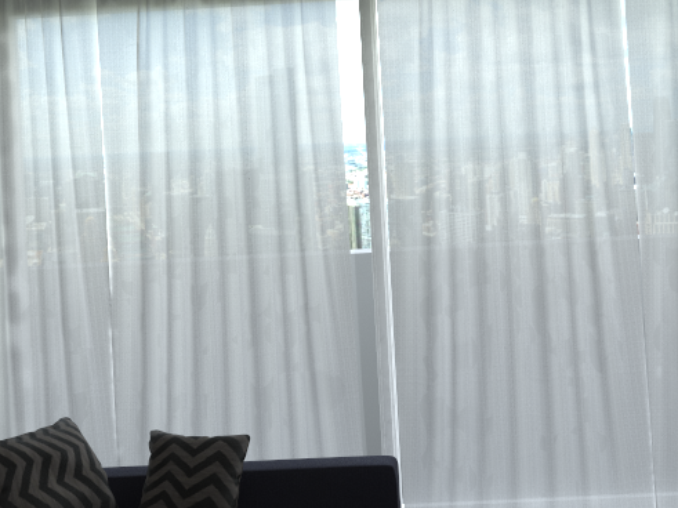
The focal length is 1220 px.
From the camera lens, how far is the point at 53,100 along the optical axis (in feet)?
18.4

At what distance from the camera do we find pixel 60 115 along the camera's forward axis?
5.64 m

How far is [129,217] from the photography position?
18.6 feet

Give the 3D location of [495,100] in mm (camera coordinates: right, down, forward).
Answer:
(701, -690, 5419)

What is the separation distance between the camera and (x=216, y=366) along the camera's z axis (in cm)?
568

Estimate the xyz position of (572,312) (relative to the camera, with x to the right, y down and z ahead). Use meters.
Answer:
(1.04, 0.26, 5.43)

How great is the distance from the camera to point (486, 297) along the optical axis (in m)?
5.45

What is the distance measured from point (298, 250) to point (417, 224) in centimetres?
55

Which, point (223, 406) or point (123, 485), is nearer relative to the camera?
point (123, 485)

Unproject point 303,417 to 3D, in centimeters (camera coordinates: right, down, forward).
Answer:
(-16, 74, 567)

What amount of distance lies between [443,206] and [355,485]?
1.31 meters

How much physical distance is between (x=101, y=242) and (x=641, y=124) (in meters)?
2.51

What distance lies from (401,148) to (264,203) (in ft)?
2.25

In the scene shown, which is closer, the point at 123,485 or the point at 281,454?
the point at 123,485

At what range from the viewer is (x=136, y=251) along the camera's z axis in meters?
5.71

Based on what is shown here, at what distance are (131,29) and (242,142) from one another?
74cm

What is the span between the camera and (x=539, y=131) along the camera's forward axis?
5.40 m

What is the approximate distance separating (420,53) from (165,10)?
119 cm

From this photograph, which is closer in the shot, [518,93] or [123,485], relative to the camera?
[123,485]

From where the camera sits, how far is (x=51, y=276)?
5725 millimetres

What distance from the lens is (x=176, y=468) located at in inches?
194
